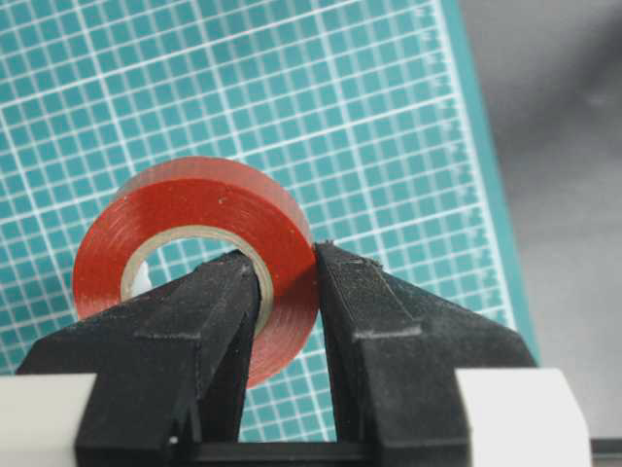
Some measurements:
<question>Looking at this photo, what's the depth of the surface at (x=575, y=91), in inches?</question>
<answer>10.8</answer>
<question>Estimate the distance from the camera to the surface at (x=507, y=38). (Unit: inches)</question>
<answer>10.6</answer>
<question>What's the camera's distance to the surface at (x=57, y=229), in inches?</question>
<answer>11.6</answer>
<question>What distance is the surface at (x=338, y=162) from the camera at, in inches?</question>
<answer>11.1</answer>
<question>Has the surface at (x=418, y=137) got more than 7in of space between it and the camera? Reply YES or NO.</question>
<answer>YES</answer>
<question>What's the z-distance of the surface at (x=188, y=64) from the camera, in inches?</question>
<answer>10.9</answer>
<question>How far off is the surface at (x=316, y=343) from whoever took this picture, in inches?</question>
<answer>11.9</answer>
